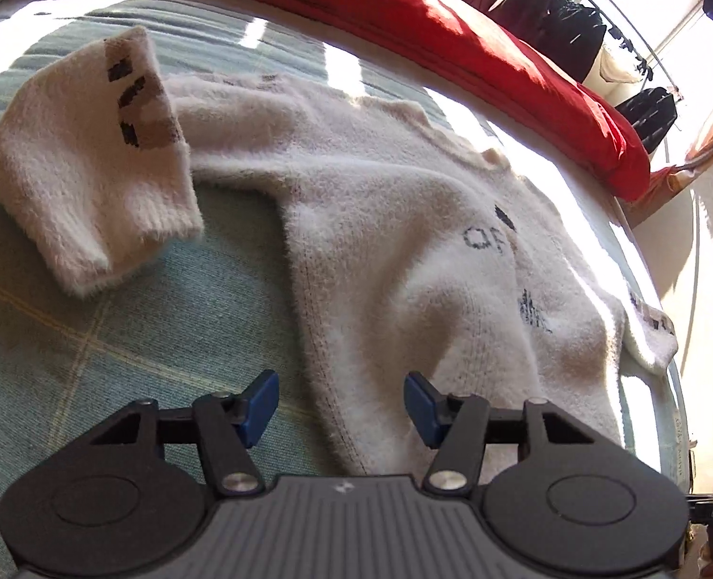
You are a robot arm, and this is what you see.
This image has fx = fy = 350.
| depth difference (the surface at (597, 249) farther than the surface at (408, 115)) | 14.4 cm |
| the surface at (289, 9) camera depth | 48.7 cm |
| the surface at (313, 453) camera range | 17.5 cm |
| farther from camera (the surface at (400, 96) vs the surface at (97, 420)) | the surface at (400, 96) |
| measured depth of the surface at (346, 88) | 40.4 cm |
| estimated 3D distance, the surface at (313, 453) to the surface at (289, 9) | 68.5 cm |
